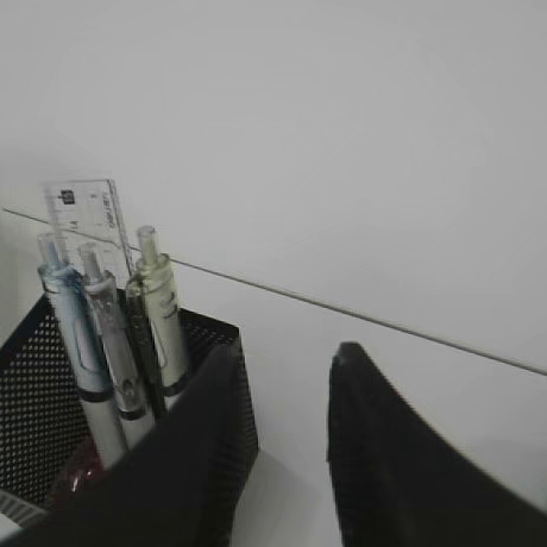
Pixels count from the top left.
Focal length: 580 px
Say the depth of the holder at <225, 375>. [mm] Tell me briefly.
The holder at <225, 375> lies at roughly 99 mm from the camera.
Lateral shift needed to align the end effector with the holder at <225, 375> in mm? Tell me briefly.
Measured left/right from the fingertips, the holder at <225, 375> sits 10 mm to the left.
